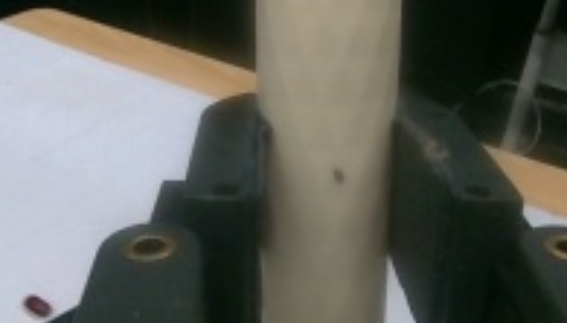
### Of the two, the surface at 321,53 and the surface at 132,50, which one is farther back?
The surface at 132,50.

### Can you tell me whether the surface at 295,260 or the surface at 533,266 is closer to the camera?
The surface at 533,266.

### Length of the straight line joining the surface at 146,292 and the surface at 533,266?
~0.042 m.

### Of the surface at 114,106 and the surface at 146,292, which one is farther from the camera?
The surface at 114,106.

